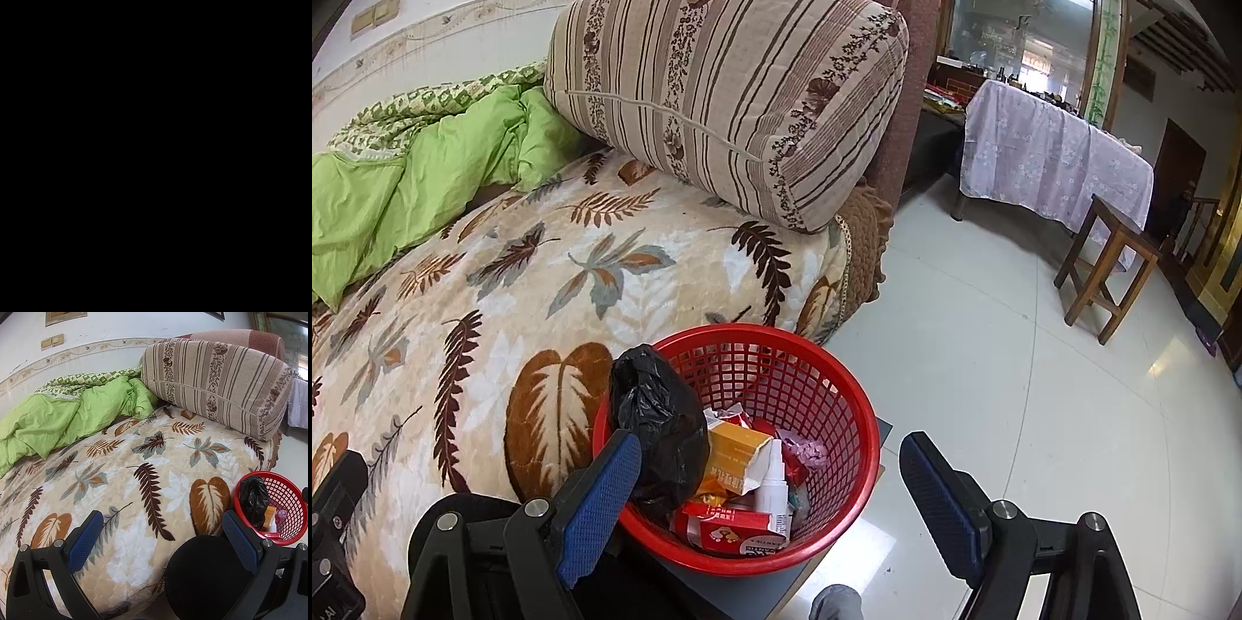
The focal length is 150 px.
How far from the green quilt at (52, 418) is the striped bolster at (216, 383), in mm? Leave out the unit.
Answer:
751
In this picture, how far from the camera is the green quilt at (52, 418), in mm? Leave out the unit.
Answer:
562
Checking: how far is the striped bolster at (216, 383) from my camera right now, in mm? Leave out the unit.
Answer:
469
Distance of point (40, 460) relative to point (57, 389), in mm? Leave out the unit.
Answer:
411
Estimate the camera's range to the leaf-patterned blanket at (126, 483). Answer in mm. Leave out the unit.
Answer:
363
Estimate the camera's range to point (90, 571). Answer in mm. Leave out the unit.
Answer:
186
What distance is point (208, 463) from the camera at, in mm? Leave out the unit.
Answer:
373
